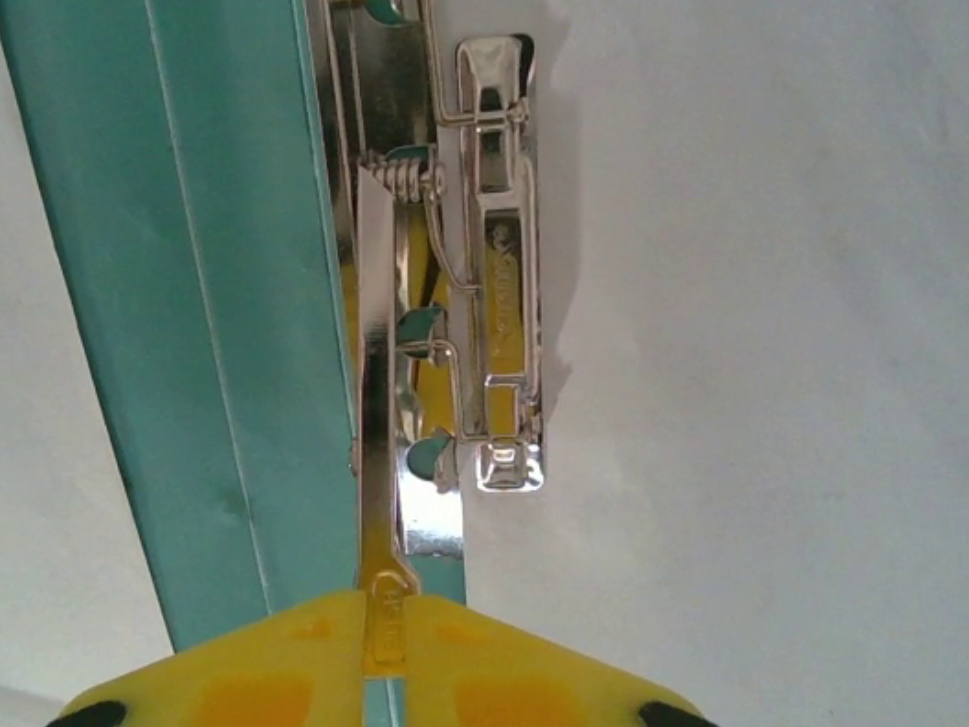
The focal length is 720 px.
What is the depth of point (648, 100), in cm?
9.8
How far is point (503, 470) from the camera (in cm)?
11.5
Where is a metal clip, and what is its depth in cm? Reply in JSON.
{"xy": [461, 401], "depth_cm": 10.8}
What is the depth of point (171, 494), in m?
0.123
